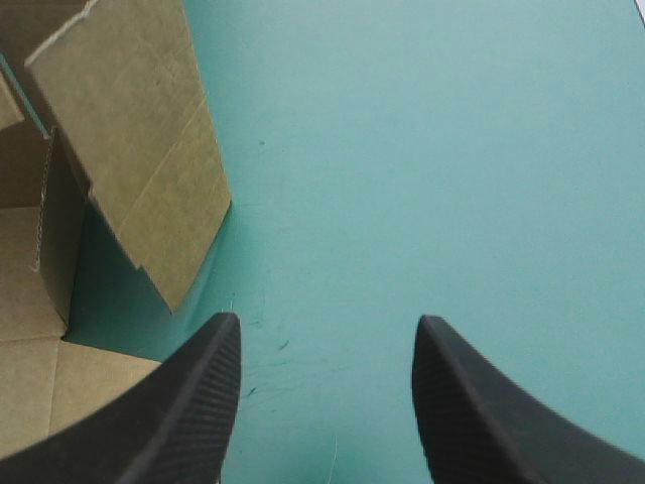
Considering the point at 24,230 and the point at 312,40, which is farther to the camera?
the point at 312,40

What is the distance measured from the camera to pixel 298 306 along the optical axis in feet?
1.069

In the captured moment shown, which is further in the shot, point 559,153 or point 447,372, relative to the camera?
point 559,153

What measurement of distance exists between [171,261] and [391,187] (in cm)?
16.7

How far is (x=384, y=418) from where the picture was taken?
0.973 feet

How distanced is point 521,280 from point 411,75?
7.59 inches

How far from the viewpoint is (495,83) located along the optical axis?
1.375ft

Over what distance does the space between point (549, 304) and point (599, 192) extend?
10.3cm

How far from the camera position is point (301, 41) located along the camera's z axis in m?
0.438

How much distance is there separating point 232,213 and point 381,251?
0.359 ft

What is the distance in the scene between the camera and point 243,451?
286mm

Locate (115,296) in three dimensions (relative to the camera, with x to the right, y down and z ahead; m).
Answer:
(-0.133, 0.051, 0.325)

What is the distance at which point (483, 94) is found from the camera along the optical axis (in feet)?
1.357

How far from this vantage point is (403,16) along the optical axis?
0.454 metres

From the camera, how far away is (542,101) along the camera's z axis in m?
0.411

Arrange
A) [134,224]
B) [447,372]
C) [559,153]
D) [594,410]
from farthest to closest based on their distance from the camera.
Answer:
[559,153] > [594,410] > [134,224] > [447,372]

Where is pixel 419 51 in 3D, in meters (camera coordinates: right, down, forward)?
(0.085, -0.145, 0.434)

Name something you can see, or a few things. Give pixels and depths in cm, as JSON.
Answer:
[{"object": "teal-green cover", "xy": [422, 151], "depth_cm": 38.5}]
